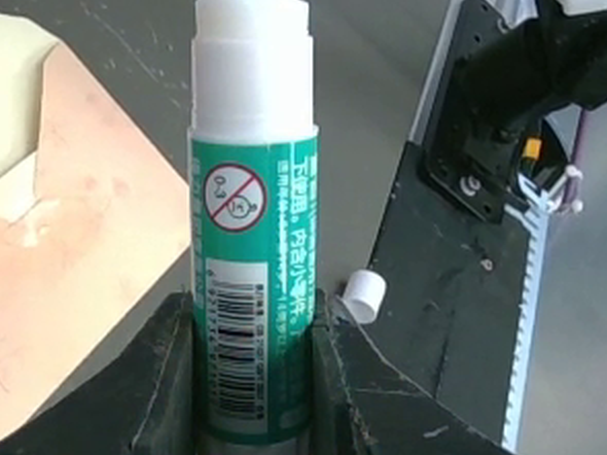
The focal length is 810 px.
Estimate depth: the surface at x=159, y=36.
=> 41.7 cm
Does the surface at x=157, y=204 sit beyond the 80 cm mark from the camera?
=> No
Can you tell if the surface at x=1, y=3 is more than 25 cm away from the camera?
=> Yes
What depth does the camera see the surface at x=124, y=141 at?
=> 37.9 cm
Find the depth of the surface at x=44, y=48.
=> 36.9 cm
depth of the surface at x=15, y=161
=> 33.9 cm
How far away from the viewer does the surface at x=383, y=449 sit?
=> 8.0 cm
